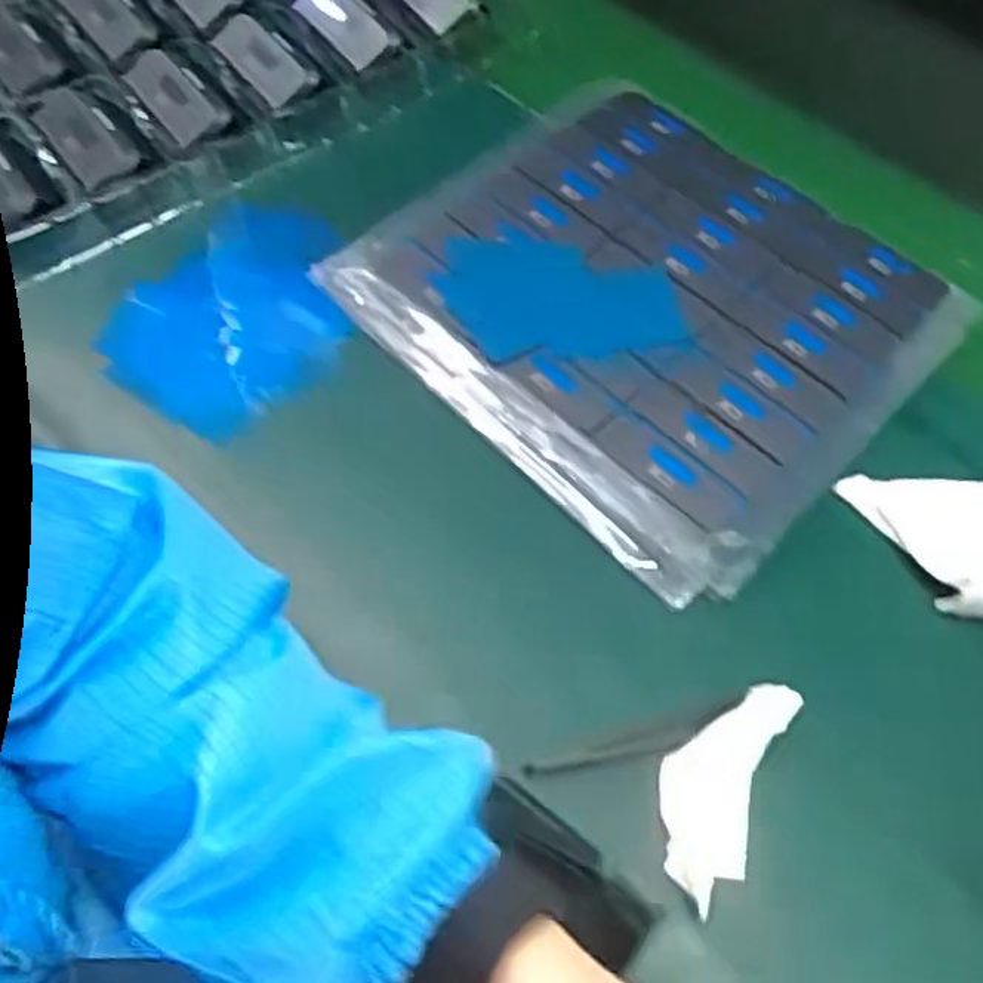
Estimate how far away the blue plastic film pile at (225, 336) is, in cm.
50.5
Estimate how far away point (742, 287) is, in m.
0.49
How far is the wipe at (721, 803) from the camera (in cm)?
38.5
